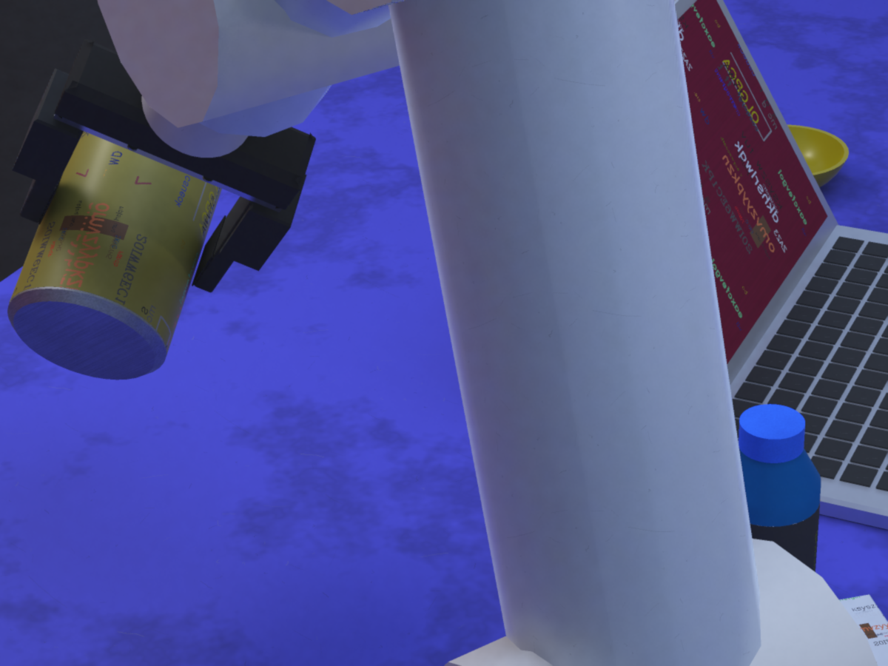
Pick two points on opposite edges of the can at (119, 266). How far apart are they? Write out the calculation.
Real size: about 7.3 cm
Endpoints: (35, 234), (187, 293)
Size in the image = sqrt((187 - 35)^2 + (293 - 234)^2) = 163 px
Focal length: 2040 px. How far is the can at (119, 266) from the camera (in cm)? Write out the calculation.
Depth = focal length * real size / size in the image = 2040 * 7.3 / 163 = 91.4 cm
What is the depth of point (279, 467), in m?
1.107
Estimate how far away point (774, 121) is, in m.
1.273
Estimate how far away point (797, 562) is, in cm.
66.0
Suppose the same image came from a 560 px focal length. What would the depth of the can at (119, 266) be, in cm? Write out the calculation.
Depth = focal length * real size / size in the image = 560 * 7.3 / 163 = 25.1 cm
